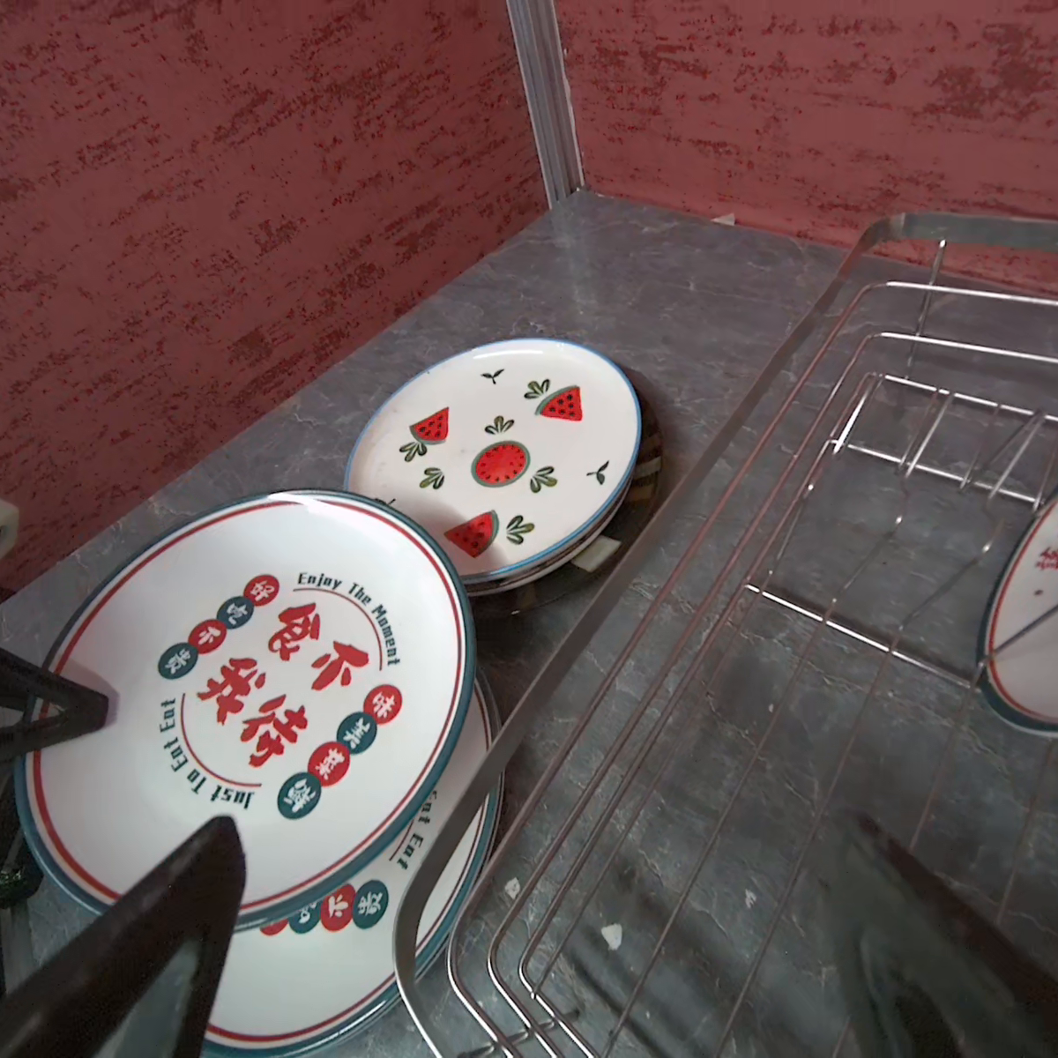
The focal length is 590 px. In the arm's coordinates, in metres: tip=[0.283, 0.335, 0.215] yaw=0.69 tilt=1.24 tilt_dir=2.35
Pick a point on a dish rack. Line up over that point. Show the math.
Dish rack: at (755, 696)
Where the gripper would land: (654, 1012)
Gap right in the image ≈ 0.069 m
Gap up in the image ≈ 0.115 m
Image right, in the arm's axes = (cos(yaw), sin(yaw)) = (cos(0.69), sin(0.69)) = (0.771, 0.637)
Image up, in the arm's axes = (-sin(yaw), cos(yaw)) = (-0.637, 0.771)
Move = gap right · image right + gap up · image up = 0.069 · (0.771, 0.637) + 0.115 · (-0.637, 0.771) = (-0.020, 0.133) m
New position = tip + move = (0.283, 0.335) + (-0.020, 0.133) = (0.263, 0.468) m
Length of the move = √((-0.020)² + 0.133²) = 0.134 m
Already lined up (within 0.02 m)? 0.134 ≥ 0.02, so no
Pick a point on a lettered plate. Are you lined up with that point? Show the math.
Lettered plate: at (279, 644)
Where the gripper would land: (654, 1012)
Gap right in the image ≈ -0.163 m
Gap up in the image ≈ 0.141 m
Image right, in the arm's axes = (cos(yaw), sin(yaw)) = (cos(0.69), sin(0.69)) = (0.771, 0.637)
Image up, in the arm's axes = (-sin(yaw), cos(yaw)) = (-0.637, 0.771)
Move = gap right · image right + gap up · image up = -0.163 · (0.771, 0.637) + 0.141 · (-0.637, 0.771) = (-0.215, 0.005) m
New position = tip + move = (0.283, 0.335) + (-0.215, 0.005) = (0.068, 0.340) m
Length of the move = √((-0.215)² + 0.005²) = 0.215 m
Lined up (within 0.02 m)? 0.215 ≥ 0.02, so no
